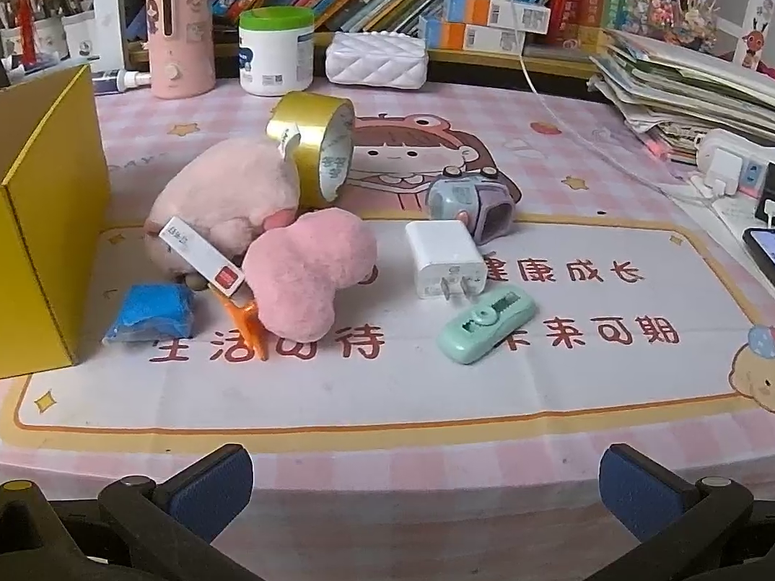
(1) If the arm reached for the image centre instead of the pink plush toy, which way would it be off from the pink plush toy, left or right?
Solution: Right.
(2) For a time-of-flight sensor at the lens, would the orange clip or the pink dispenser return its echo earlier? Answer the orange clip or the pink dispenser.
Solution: The orange clip.
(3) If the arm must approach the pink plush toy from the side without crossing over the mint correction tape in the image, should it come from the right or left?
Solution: Left.
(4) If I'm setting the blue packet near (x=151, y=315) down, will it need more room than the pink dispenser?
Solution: No.
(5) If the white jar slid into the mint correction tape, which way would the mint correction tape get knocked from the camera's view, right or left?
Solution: Right.
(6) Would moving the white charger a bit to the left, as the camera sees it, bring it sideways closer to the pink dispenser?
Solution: Yes.
